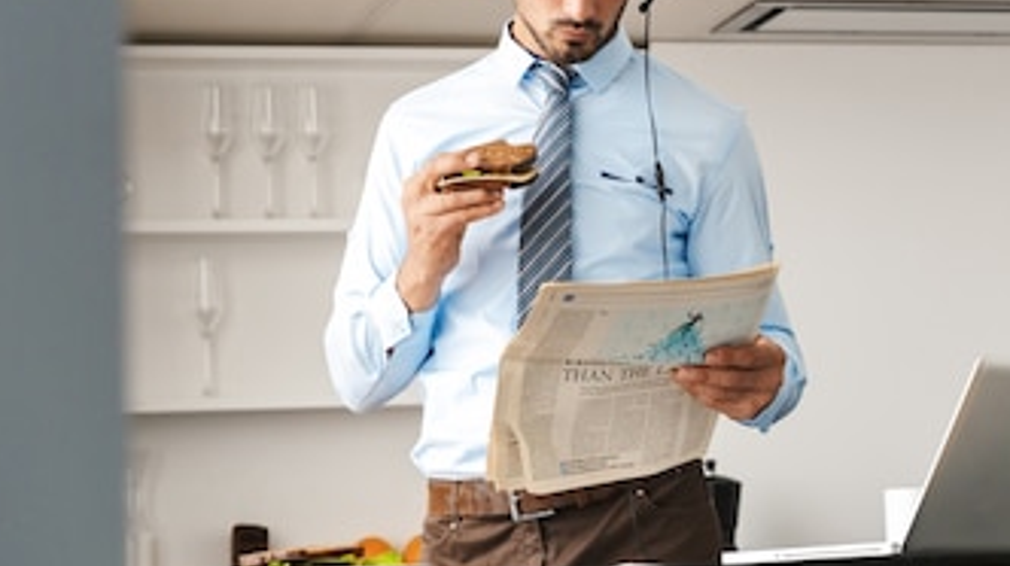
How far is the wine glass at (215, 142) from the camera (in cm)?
428.5
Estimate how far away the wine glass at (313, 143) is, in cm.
434.0
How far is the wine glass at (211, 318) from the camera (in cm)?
425.4
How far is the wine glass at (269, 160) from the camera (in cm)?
431.6
